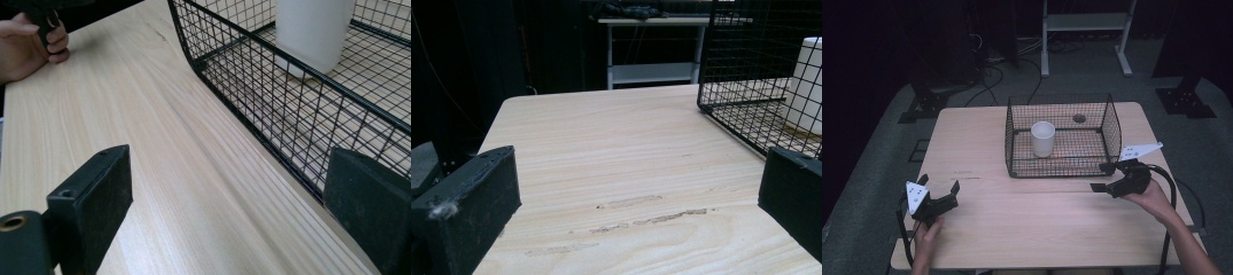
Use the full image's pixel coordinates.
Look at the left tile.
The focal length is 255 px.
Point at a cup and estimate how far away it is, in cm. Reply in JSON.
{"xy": [312, 30], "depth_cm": 22.3}
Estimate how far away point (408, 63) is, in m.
0.266
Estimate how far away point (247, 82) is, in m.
0.299
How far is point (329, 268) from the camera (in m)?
0.166
